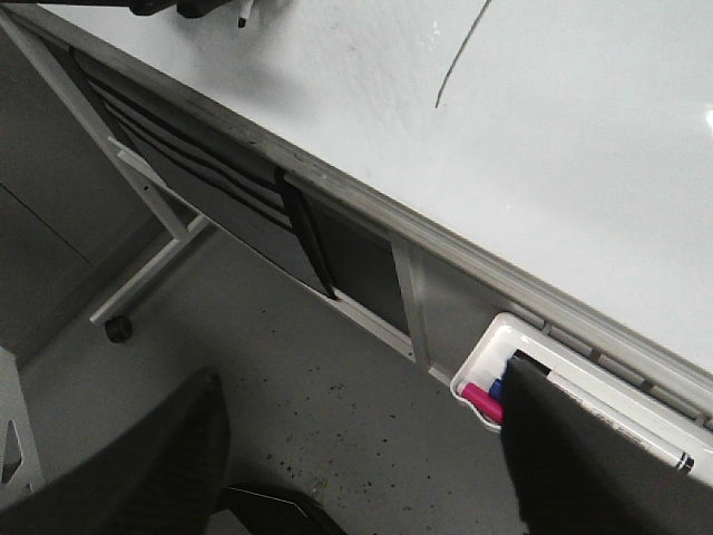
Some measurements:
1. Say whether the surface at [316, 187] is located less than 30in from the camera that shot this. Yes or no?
yes
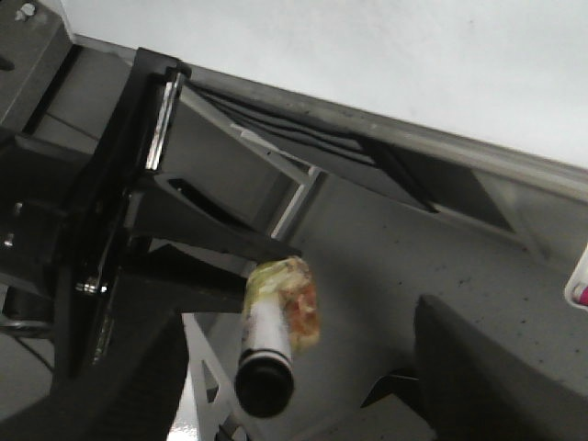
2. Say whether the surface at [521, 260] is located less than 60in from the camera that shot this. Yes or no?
yes
